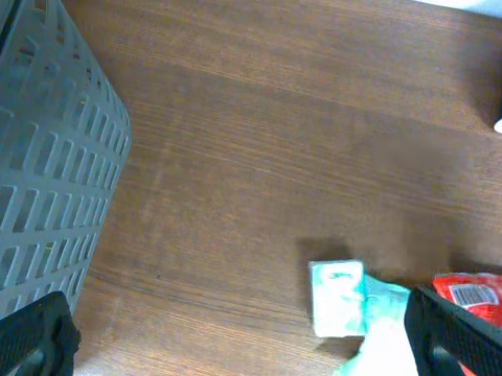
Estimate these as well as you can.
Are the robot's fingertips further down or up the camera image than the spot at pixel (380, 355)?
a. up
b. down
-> a
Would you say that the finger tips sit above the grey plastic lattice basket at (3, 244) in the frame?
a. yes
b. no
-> b
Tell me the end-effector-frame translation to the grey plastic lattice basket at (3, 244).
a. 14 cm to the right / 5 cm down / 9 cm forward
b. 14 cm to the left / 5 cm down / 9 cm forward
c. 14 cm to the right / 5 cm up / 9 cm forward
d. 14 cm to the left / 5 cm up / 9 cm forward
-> b
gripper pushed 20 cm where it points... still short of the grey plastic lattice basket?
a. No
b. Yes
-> a
